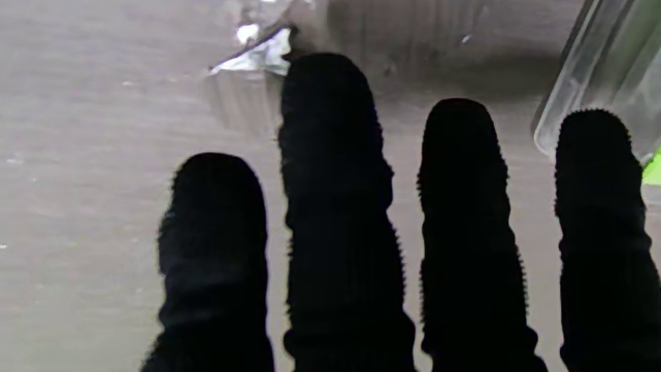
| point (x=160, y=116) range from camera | 0.16 m. |
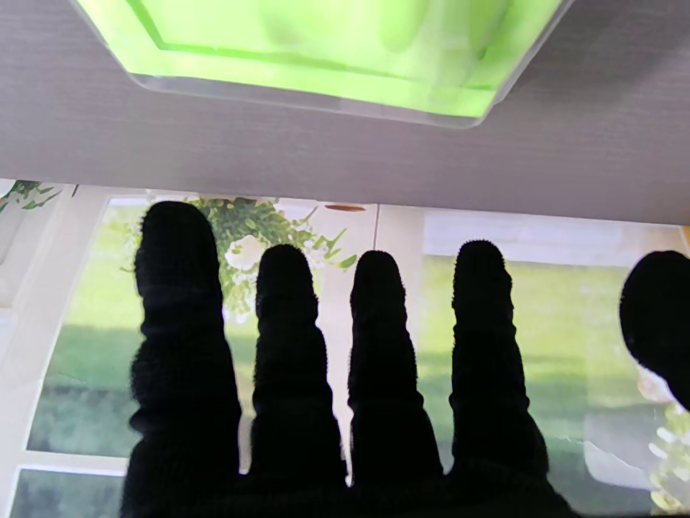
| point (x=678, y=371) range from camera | 0.06 m. |
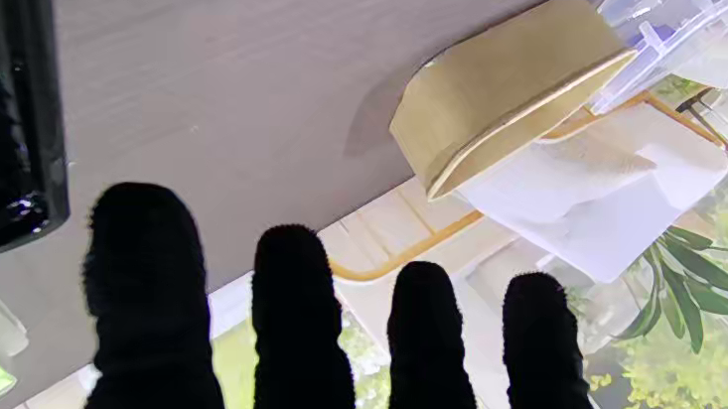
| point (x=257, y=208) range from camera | 0.37 m. |
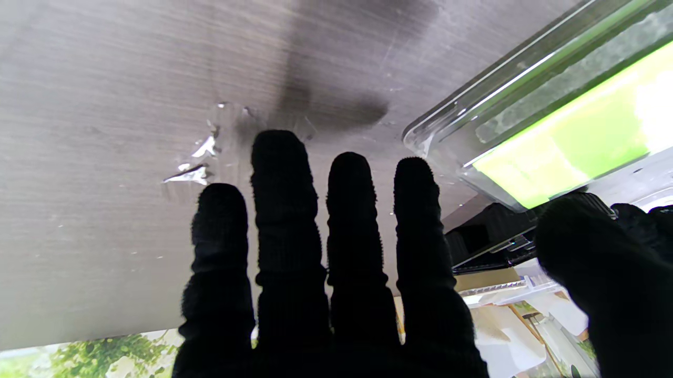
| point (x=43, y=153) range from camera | 0.12 m. |
